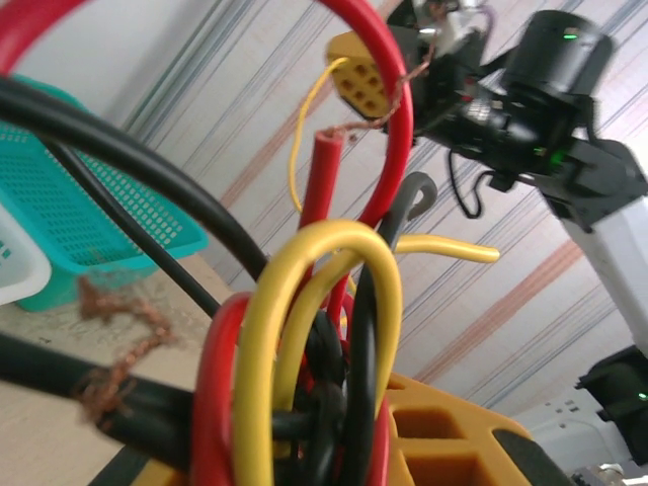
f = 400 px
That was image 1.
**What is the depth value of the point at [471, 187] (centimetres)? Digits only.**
70.1

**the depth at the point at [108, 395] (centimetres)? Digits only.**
4.7

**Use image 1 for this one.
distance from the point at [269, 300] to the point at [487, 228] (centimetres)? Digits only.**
72.1

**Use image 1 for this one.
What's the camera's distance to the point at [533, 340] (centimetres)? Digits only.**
70.8

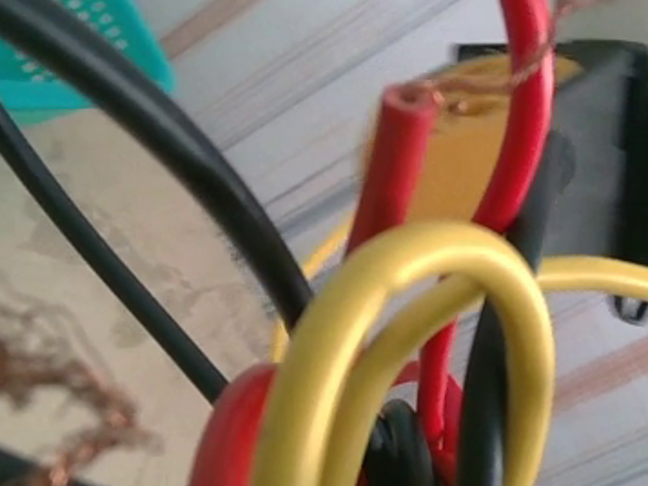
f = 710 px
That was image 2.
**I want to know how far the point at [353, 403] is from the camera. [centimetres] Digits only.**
6.6

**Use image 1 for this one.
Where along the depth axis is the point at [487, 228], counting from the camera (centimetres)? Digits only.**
70.4

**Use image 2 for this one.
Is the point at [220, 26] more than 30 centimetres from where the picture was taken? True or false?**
true

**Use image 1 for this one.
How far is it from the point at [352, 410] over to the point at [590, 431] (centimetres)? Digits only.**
44.8

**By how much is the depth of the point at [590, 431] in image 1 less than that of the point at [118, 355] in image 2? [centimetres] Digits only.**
12.0

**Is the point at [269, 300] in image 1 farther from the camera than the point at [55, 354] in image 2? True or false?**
false

